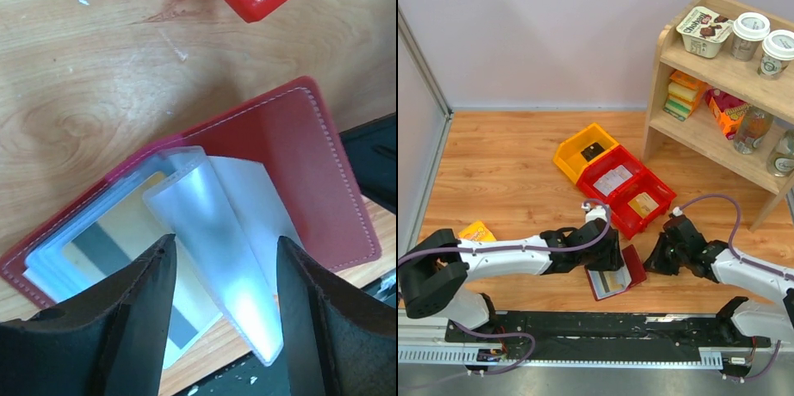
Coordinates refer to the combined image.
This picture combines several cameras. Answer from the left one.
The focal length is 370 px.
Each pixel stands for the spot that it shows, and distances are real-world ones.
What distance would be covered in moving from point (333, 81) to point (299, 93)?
7.0 centimetres

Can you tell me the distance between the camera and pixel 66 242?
0.493 ft

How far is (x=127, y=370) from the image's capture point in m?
0.077

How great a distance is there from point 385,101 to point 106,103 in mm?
166

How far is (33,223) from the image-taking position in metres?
0.163

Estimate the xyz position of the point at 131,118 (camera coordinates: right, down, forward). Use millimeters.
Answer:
(-28, -35, 165)

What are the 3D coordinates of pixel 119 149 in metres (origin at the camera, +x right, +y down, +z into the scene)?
(-0.034, -0.021, 0.167)

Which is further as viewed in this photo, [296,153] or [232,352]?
[232,352]

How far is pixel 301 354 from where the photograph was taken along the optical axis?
9.5 cm

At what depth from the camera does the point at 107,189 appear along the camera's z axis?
0.156 metres

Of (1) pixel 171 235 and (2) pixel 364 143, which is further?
(2) pixel 364 143

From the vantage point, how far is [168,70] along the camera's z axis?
165 millimetres

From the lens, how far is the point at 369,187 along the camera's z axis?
0.178 meters

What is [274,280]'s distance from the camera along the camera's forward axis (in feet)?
0.508

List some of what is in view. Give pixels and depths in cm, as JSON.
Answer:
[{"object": "tan credit card", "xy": [115, 234], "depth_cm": 15.2}]

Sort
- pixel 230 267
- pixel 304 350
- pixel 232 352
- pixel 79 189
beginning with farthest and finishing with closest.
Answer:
pixel 232 352 > pixel 79 189 > pixel 230 267 > pixel 304 350

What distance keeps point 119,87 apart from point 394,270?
241mm

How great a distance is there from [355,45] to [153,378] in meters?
0.192
